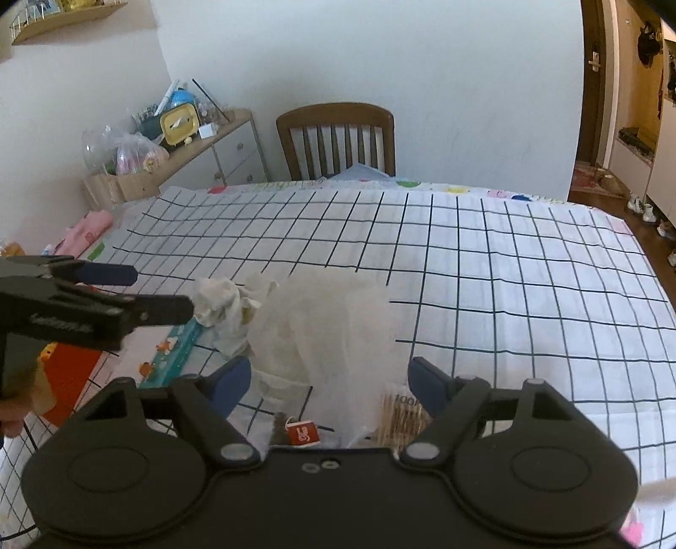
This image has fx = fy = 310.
the black grid located at x=507, y=262 depth from viewpoint:
327 mm
straight-line distance the black grid located at x=507, y=262 to the brown wooden slatted chair located at x=336, y=112:
857 mm
depth of point x=444, y=207:
427 mm
